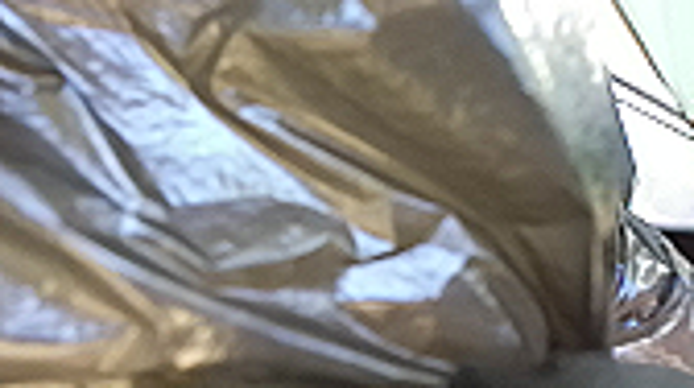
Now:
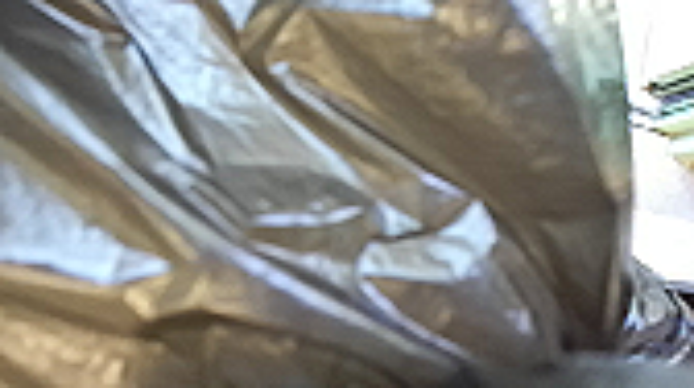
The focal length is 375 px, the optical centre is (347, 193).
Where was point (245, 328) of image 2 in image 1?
[220, 371]
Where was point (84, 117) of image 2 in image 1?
[26, 173]
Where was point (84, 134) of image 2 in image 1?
[29, 191]
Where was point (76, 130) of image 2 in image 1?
[19, 187]
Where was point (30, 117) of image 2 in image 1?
out of view
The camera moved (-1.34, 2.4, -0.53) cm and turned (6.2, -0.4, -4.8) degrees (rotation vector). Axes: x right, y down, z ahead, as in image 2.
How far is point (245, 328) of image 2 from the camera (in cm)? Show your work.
Same point in image 1: (220, 371)
Lens distortion: small
Corrected for the turn = (220, 371) rotated by (-6.2, 0.4, 4.8) degrees = (199, 411)
Disparity in y = 411 − 328 = 83 px
Pixels from centre = 411 − 193 = 218 px
Depth = (focal length × move down − pixels from centre × move ahead) / disparity = (375 × 2.4 − 218 × (-0.53)) / 83 = (900 − (-115.54)) / 83 = 1015.54 / 83 = 12.2 cm
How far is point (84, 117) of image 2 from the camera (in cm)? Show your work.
Same point in image 1: (26, 173)
Lens distortion: small
Corrected for the turn = (26, 173) rotated by (-6.2, 0.4, 4.8) degrees = (33, 187)
Disparity in y = 187 − 117 = 70 px
Pixels from centre = 187 − 193 = -6 px
Depth = (focal length × move down − pixels from centre × move ahead) / disparity = (375 × 2.4 − (-6) × (-0.53)) / 70 = (900 − 3.18) / 70 = 896.82 / 70 = 12.8 cm
